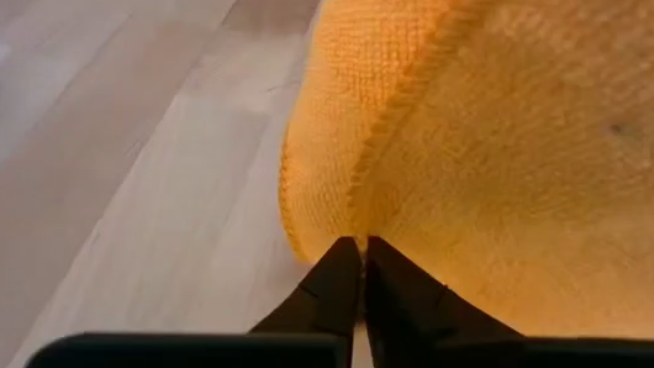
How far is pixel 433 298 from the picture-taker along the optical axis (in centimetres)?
7.0

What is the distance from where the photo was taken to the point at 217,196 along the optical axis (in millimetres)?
171

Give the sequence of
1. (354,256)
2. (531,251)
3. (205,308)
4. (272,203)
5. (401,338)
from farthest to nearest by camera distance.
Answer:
(272,203) → (205,308) → (531,251) → (354,256) → (401,338)

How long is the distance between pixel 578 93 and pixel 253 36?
18.2 cm

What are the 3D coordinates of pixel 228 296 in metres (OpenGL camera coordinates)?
(-0.037, -0.043, -0.149)

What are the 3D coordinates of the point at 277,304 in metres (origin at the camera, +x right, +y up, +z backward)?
(-0.019, -0.046, -0.151)

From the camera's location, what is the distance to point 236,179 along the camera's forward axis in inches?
6.96

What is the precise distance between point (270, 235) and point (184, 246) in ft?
0.112

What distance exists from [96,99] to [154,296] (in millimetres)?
101

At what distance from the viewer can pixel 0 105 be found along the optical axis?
174mm

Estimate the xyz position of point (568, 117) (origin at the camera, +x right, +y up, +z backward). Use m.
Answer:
(0.056, 0.015, -0.093)

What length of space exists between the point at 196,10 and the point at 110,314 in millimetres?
173

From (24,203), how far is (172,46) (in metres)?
0.106

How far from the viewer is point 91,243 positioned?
0.493 feet

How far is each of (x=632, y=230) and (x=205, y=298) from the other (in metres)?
0.138

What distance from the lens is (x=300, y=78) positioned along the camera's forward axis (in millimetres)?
218

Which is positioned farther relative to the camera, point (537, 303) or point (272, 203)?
point (272, 203)

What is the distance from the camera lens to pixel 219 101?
198 mm

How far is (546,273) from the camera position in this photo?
12.3 centimetres

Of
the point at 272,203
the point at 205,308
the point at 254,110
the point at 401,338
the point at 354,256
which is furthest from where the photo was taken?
the point at 254,110

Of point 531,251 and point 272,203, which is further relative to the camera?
point 272,203

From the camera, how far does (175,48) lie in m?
0.212

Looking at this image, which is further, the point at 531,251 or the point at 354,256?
the point at 531,251
